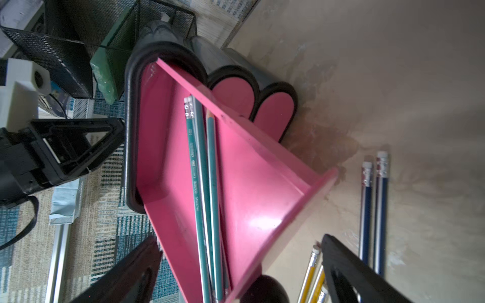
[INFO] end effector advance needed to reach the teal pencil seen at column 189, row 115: 8.4cm.
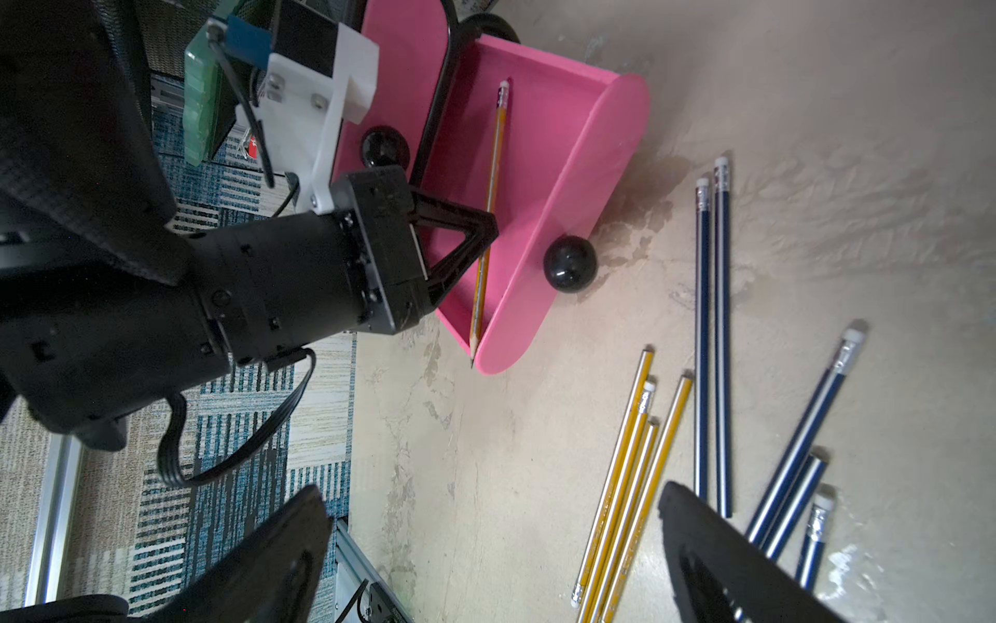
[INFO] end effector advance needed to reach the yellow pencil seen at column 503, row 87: 24.1cm.
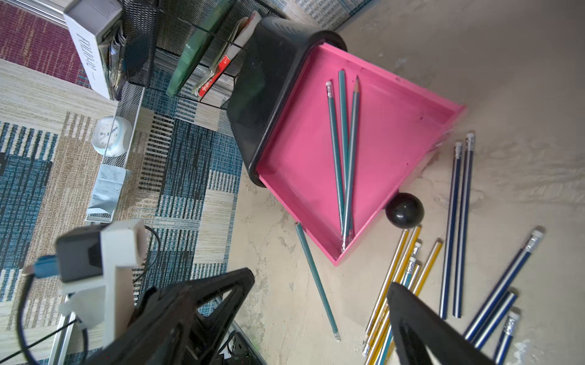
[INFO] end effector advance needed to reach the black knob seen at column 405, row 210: 8.8cm.
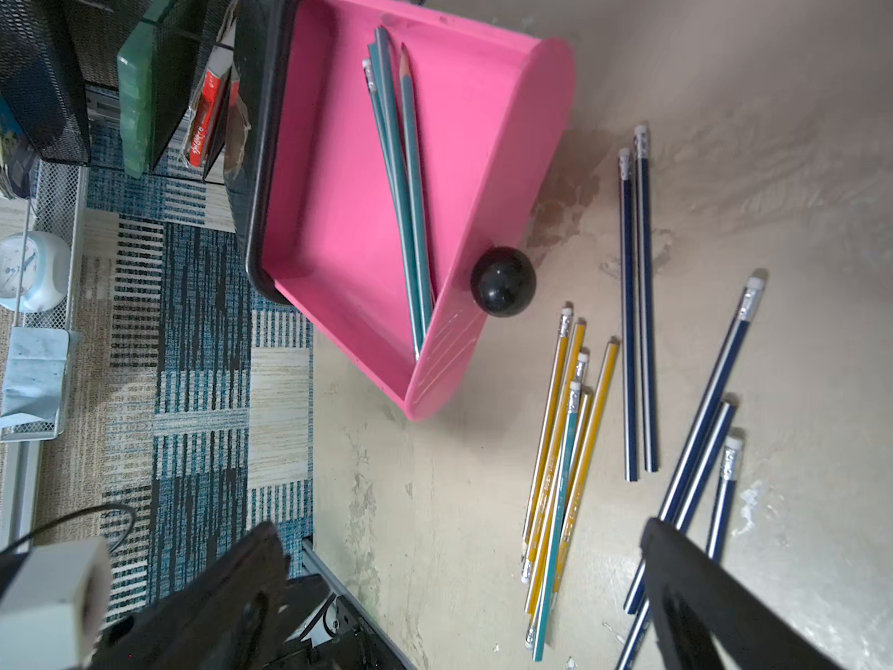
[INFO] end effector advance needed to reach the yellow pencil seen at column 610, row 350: 14.7cm.
